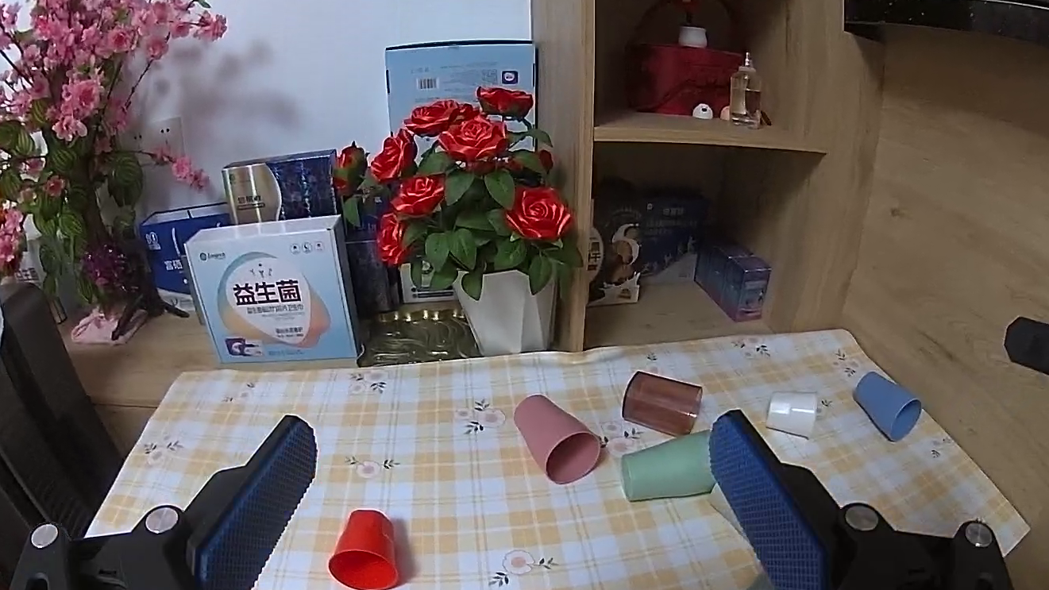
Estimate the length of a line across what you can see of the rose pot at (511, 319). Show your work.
True size: about 13.2 cm
Opposite edges: (467, 317), (553, 307)
Apparent size = sqrt((553 - 467)^2 + (317 - 307)^2) = 87 px
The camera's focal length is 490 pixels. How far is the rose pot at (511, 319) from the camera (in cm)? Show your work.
Depth = focal length * true size / apparent size = 490 * 13.2 / 87 = 74.3 cm
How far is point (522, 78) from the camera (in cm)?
84.6
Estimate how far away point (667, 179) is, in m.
1.03
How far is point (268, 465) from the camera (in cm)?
8.5
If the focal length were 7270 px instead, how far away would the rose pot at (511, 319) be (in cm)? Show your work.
Depth = focal length * true size / apparent size = 7270 * 13.2 / 87 = 1103.0 cm
